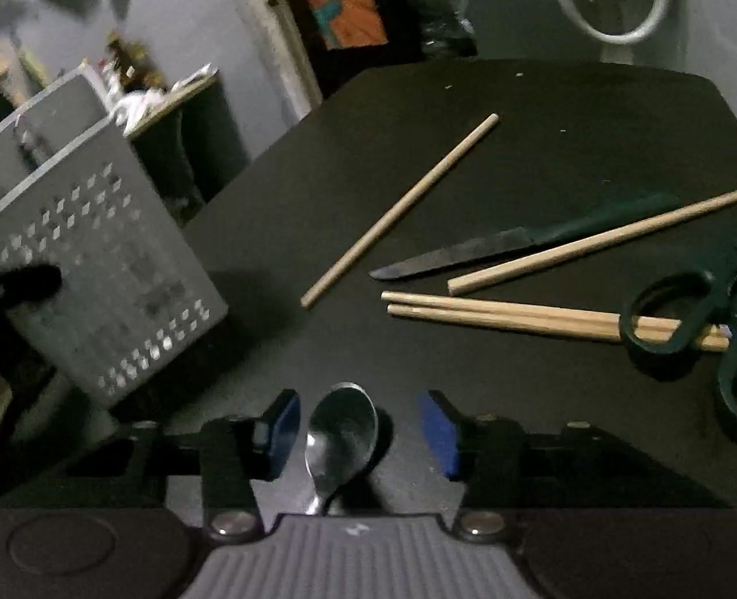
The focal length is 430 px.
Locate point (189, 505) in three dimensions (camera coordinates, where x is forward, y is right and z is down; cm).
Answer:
(17.1, -8.4, 9.8)

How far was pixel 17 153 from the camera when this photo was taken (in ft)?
0.621

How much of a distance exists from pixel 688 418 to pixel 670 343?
1.37 inches

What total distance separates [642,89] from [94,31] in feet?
5.042

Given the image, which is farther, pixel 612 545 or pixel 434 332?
pixel 434 332

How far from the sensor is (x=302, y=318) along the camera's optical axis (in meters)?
0.251

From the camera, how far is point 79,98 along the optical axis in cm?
20.4

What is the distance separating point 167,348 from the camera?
23.8 centimetres

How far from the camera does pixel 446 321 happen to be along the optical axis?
0.219 m

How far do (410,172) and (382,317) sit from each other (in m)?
0.153

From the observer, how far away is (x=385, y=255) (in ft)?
0.887

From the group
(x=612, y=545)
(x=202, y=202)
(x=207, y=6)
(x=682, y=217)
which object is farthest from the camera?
(x=202, y=202)

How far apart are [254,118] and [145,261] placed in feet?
3.297

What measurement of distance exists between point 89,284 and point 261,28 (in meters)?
0.918

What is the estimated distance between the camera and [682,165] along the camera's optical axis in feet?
0.820

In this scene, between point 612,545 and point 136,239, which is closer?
point 612,545

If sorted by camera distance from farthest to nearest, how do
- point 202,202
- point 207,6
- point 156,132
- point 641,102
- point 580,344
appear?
point 202,202
point 156,132
point 207,6
point 641,102
point 580,344

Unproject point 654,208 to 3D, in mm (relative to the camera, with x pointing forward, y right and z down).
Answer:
(227, 186, -59)

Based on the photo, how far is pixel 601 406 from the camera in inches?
6.35

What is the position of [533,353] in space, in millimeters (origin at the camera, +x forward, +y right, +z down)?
(191, 78, 26)

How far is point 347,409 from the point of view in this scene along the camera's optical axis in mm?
189

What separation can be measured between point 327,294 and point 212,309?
0.072m

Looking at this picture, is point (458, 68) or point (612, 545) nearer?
point (612, 545)
